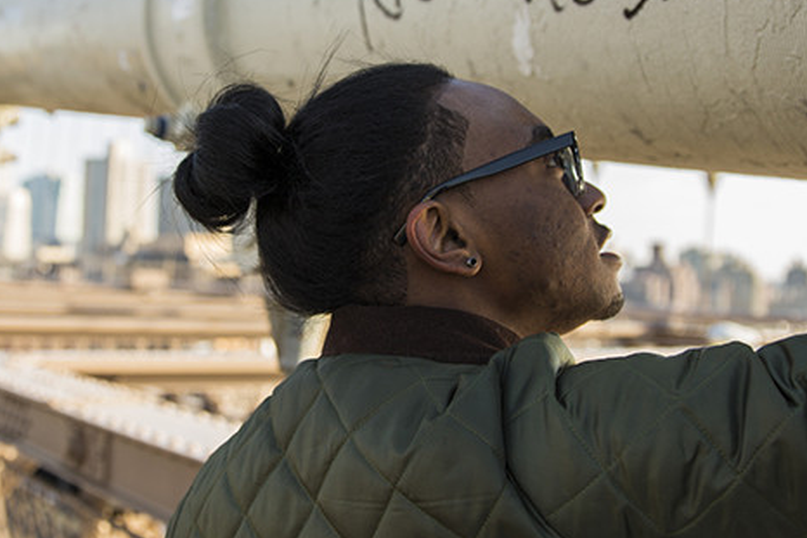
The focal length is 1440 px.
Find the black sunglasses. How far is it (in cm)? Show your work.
Pixel: (513, 163)
Edges: (395, 230), (581, 149)
Span in the image = sqrt((581 - 395)^2 + (230 - 149)^2) = 203 px
Actual span ≈ 17.9 cm
Distance from the camera = focal length * actual span / span in the image = 1440 * 17.9 / 203 = 127.0 cm
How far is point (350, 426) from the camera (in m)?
1.196
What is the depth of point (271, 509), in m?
1.251
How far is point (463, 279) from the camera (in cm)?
127.0
